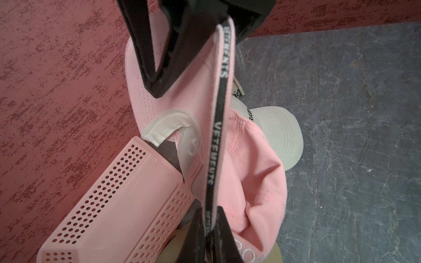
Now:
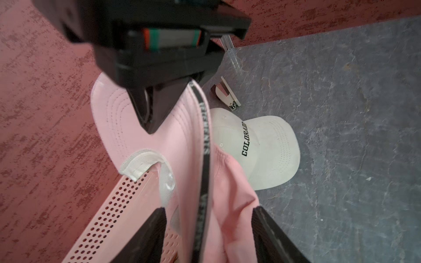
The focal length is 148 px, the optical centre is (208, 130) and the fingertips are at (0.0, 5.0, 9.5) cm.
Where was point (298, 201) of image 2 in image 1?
[298, 188]
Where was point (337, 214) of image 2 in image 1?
[336, 202]
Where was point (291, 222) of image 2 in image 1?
[290, 208]
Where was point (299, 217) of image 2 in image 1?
[299, 203]
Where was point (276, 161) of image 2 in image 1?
[279, 149]
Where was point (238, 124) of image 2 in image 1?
[244, 109]
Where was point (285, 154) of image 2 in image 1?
[288, 143]
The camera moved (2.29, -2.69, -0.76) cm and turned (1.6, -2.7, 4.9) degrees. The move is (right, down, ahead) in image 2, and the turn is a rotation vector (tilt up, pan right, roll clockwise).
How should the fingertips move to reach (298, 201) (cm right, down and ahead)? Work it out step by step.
In image 1: (298, 188)
Lens distortion: small
With the camera's turn undone = (298, 188) rotated by (-1.6, 2.7, -4.9) degrees = (314, 186)
Parallax in x = 314 - 298 = 16 px
Pixels from centre = 314 - 208 = 106 px
Depth = (focal length · move right - pixels from centre · move ahead) / parallax = (148 · 2.29 - 106 · (-0.76)) / 16 = (338.92 - (-80.56)) / 16 = 419.48 / 16 = 26.2 cm
Right of the camera ≈ 15.8 cm
Down from the camera ≈ 11.7 cm
From the fingertips = (right, down, depth) - fingertips = (15.8, 11.7, 26.2) - (0.0, 5.0, 9.5) = (15.8, 6.7, 16.7) cm
Would closing now pinch that exact spot? no
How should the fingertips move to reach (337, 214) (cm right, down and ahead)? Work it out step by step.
In image 1: (336, 202)
Lens distortion: small
With the camera's turn undone = (336, 202) rotated by (-1.6, 2.7, -4.9) degrees = (357, 198)
Parallax in x = 357 - 337 = 20 px
Pixels from centre = 357 - 208 = 149 px
Depth = (focal length · move right - pixels from centre · move ahead) / parallax = (148 · 2.29 - 149 · (-0.76)) / 20 = (338.92 - (-113.24)) / 20 = 452.16 / 20 = 22.6 cm
Right of the camera ≈ 19.7 cm
Down from the camera ≈ 12.1 cm
From the fingertips = (right, down, depth) - fingertips = (19.7, 12.1, 22.6) - (0.0, 5.0, 9.5) = (19.7, 7.1, 13.1) cm
Would closing now pinch that exact spot? no
